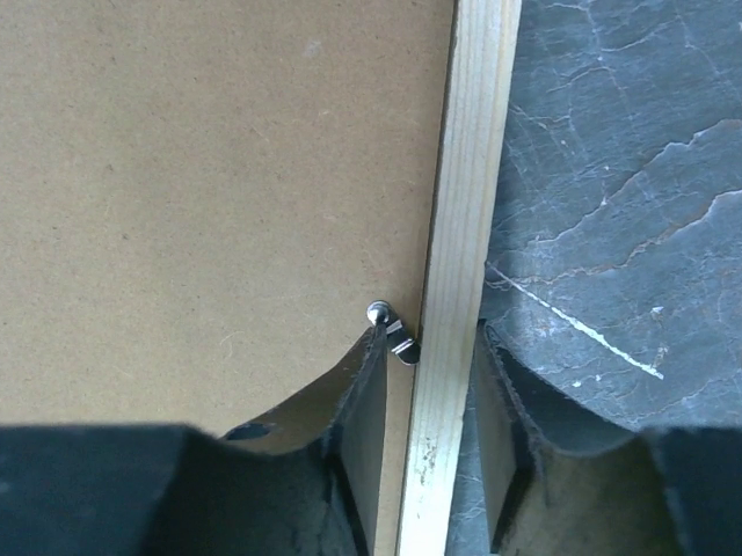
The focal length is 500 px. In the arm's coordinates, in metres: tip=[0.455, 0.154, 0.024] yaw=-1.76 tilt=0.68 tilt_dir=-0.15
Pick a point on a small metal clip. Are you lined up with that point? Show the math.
Small metal clip: at (404, 344)
Where the gripper would land if lowered vertically: (431, 336)
Gap right in the picture ≈ -0.009 m
Gap up in the picture ≈ -0.005 m
Picture right, in the arm's axes = (cos(yaw), sin(yaw)) = (cos(-1.76), sin(-1.76)) = (-0.188, -0.982)
Picture up, in the arm's axes = (-sin(yaw), cos(yaw)) = (0.982, -0.188)
Move = gap right * picture right + gap up * picture up = -0.009 * (-0.188, -0.982) + (-0.005) * (0.982, -0.188) = (-0.003, 0.010) m
Goal = tip + move = (0.455, 0.154) + (-0.003, 0.010) = (0.452, 0.164) m
Length of the move = sqrt((-0.003)^2 + 0.010^2) = 0.010 m
Lined up (within 0.02 m)? 0.010 < 0.02, so yes
